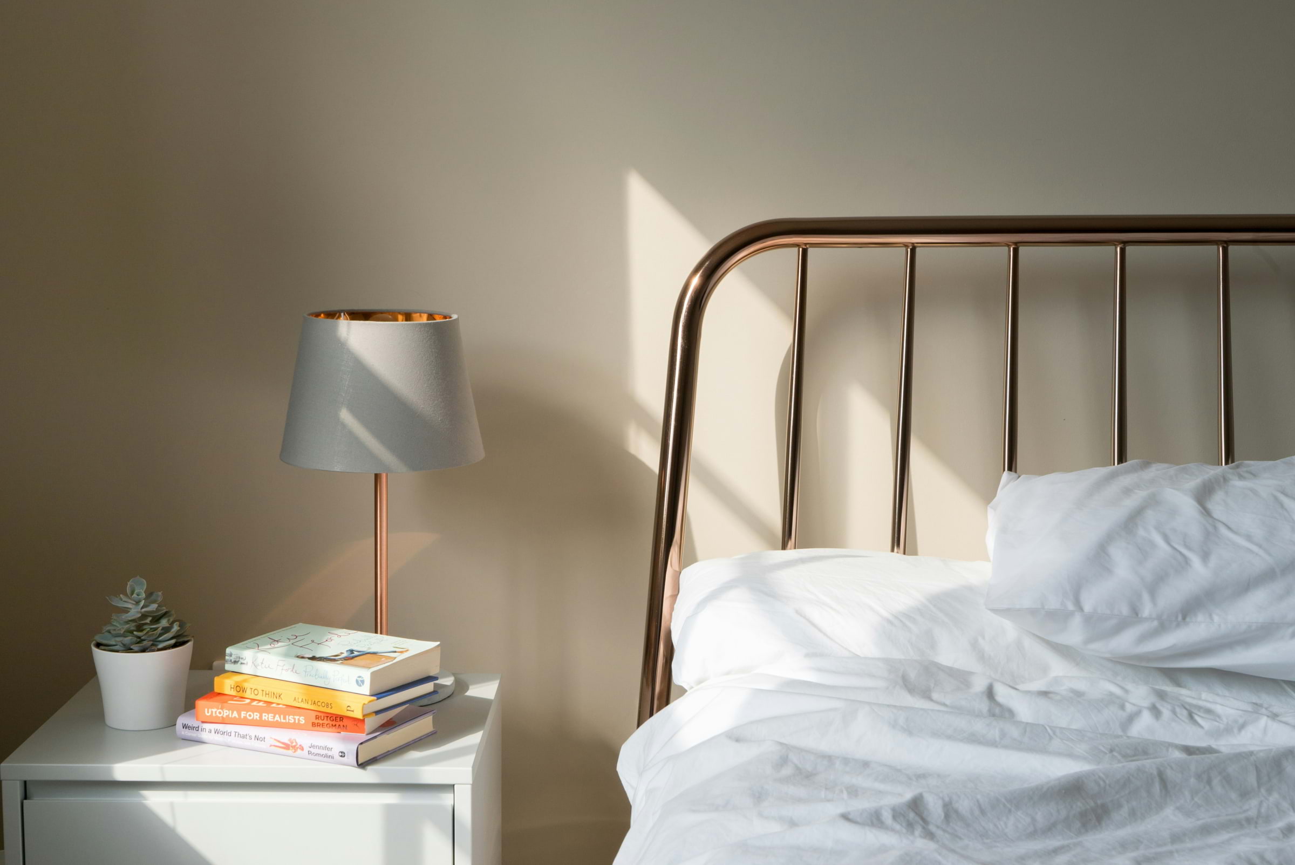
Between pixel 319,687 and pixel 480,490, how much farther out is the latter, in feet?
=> About 1.2 feet.
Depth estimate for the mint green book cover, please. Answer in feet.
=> About 4.9 feet.
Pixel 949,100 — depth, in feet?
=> About 5.8 feet.
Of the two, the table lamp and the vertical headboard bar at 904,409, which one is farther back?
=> The vertical headboard bar.
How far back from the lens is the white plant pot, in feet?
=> About 5.0 feet.
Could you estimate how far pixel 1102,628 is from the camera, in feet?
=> About 4.4 feet.
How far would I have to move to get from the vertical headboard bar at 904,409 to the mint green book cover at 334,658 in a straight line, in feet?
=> About 2.5 feet.
